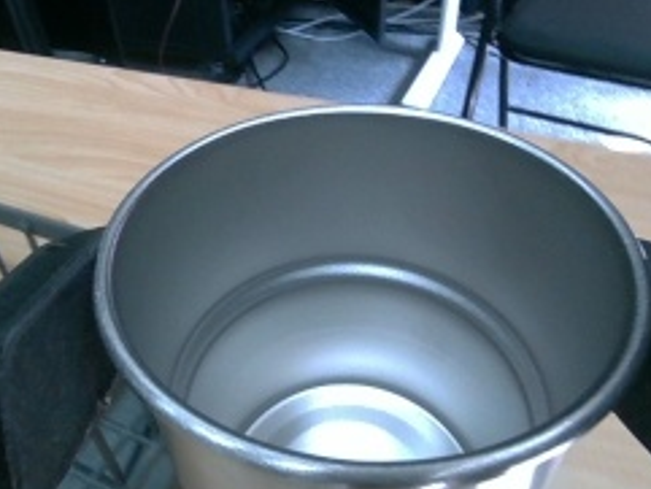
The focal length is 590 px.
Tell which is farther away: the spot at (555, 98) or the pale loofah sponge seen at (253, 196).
I can't answer that: there isn't a pale loofah sponge in the photo.
